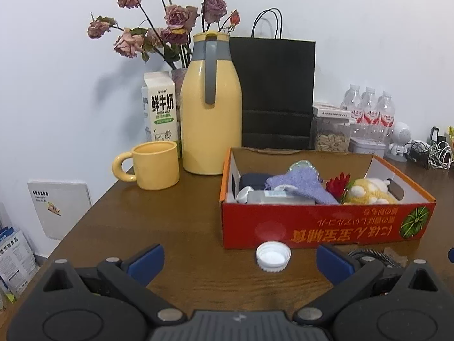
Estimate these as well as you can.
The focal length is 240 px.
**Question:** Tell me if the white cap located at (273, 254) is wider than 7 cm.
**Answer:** no

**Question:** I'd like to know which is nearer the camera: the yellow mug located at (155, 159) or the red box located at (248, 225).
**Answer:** red box

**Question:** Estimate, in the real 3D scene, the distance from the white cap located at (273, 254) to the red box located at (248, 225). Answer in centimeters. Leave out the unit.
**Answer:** 4.6

